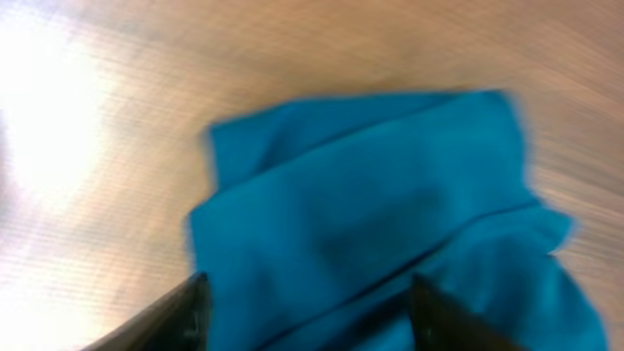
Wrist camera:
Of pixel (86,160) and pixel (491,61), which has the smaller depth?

pixel (86,160)

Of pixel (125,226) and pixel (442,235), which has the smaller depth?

pixel (125,226)

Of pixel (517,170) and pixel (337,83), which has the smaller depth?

pixel (337,83)

